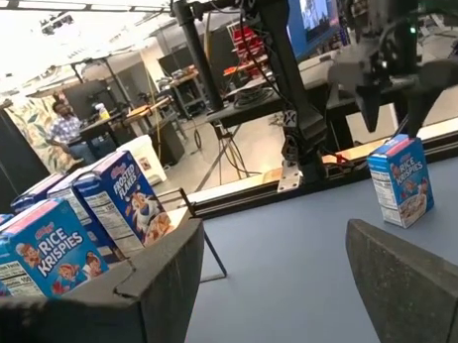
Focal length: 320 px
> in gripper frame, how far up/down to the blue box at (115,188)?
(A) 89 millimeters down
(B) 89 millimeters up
(A) 89 millimeters down
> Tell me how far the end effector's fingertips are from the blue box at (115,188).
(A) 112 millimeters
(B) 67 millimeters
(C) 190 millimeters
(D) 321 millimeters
(D) 321 millimeters
